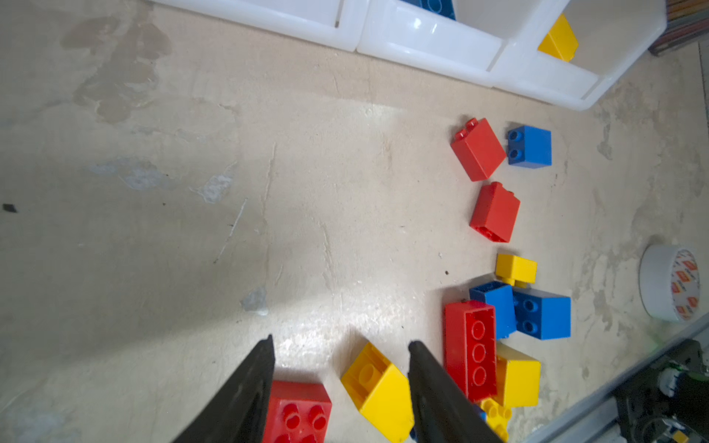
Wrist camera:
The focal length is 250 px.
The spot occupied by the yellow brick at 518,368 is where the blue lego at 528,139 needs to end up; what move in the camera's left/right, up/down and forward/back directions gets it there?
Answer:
Left by 1.4 in, then down by 6.9 in, then back by 1.5 in.
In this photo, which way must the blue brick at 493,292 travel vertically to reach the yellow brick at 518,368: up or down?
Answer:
Down.
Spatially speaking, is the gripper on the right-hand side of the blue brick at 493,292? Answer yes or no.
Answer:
No.
